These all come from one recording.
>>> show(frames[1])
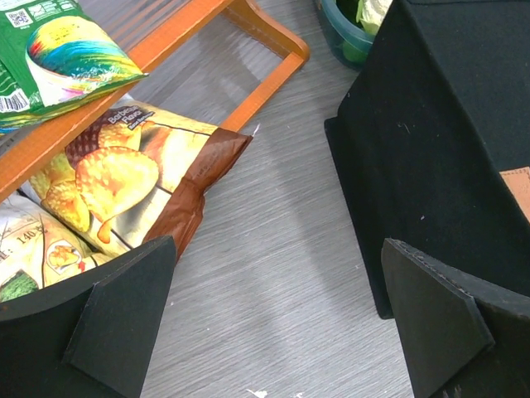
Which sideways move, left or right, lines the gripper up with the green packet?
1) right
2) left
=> 2
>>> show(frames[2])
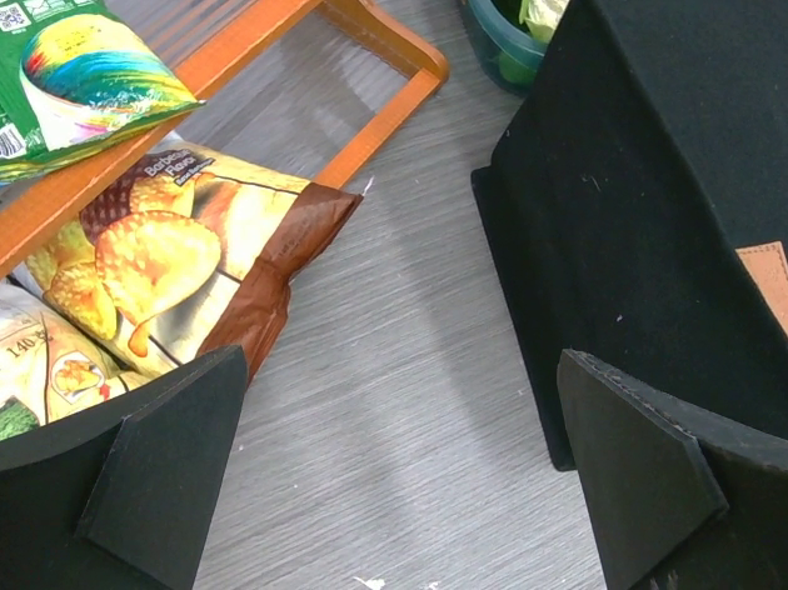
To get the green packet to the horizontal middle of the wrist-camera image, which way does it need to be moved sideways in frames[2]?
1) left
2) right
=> 2
